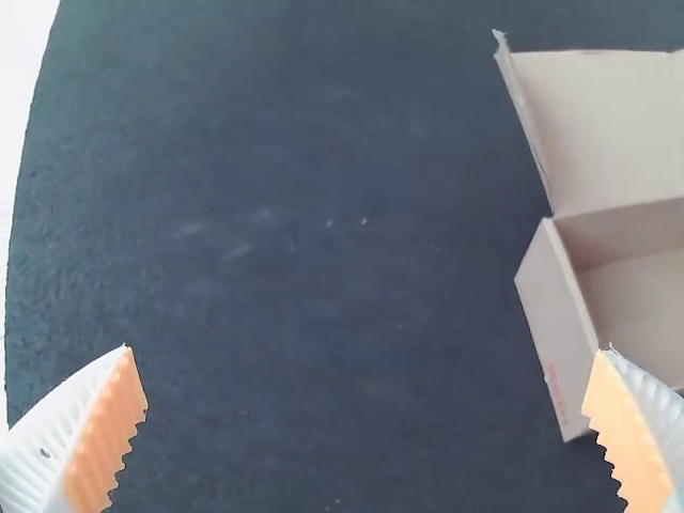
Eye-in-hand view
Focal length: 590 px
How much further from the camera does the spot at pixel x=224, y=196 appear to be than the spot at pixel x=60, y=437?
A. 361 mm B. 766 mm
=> A
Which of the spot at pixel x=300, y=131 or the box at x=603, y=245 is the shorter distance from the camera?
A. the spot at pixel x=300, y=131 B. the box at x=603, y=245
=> B
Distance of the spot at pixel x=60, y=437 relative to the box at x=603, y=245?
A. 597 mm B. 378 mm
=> B
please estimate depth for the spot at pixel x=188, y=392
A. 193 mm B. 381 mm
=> B
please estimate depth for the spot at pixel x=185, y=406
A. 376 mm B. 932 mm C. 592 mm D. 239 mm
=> A
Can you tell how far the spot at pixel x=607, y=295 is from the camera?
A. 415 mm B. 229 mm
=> A
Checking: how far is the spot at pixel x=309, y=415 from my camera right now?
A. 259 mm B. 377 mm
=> B
